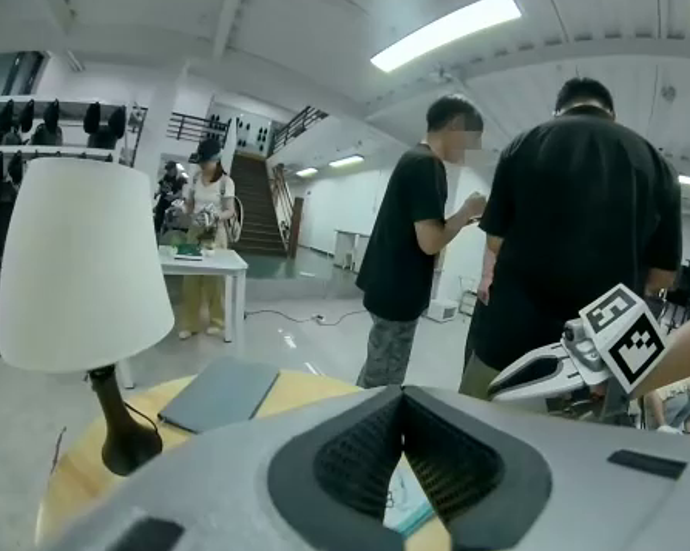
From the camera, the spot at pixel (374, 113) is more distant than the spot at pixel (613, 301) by 2.63 meters.
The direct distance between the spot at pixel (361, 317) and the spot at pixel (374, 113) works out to 2.81 meters.
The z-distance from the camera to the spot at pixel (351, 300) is 3.80 meters.
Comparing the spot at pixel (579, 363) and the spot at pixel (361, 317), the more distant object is the spot at pixel (361, 317).
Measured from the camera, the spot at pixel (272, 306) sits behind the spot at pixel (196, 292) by 1.06 meters.
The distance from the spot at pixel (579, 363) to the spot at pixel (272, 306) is 3.14 meters.
